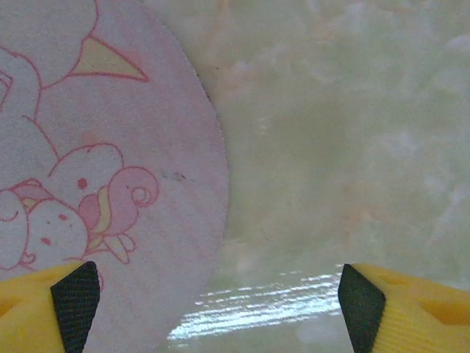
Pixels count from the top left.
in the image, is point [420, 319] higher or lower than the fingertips Lower
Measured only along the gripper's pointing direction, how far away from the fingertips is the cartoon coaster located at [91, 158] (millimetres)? 28 mm
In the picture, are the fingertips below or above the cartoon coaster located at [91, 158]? Below
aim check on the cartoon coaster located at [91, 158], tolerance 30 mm No
